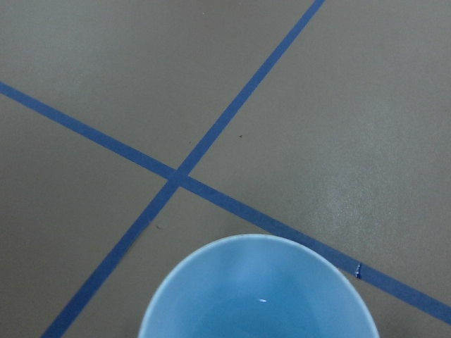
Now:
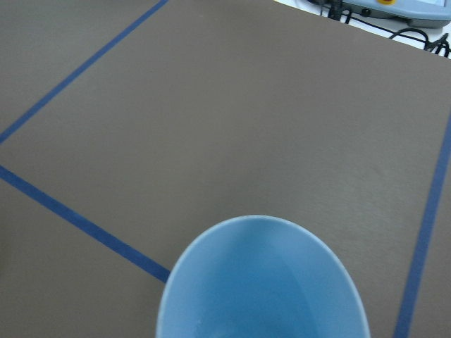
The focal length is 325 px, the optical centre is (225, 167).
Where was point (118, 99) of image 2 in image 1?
out of view
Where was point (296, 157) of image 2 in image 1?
[167, 20]
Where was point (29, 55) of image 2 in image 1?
out of view
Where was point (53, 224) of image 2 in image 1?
out of view
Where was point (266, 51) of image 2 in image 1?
out of view
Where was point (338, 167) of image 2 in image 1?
[204, 25]
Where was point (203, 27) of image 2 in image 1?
out of view
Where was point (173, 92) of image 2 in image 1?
out of view
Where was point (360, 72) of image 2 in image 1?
out of view
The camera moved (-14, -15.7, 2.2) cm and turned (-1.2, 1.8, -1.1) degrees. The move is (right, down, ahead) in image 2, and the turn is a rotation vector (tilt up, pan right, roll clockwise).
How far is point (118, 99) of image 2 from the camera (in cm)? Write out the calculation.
Same point in image 1: out of view, so can't triangulate
Depth by eye ≈ 36.0 cm
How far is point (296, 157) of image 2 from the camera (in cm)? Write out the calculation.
Same point in image 1: (167, 20)
Lens distortion: small
With the camera's turn undone = (167, 20) rotated by (1.2, -1.8, 1.1) degrees = (159, 10)
Shift in y = 10 - 157 = -147 px
Pixels from centre = 10 - 167 = -157 px
Depth = (focal length · move down - pixels from centre · move ahead) / shift = (325 · (-15.7) - (-157) · 2.2) / (-147) = (-5102.5 - (-345.4)) / (-147) = -4757.1 / (-147) = 32.4 cm
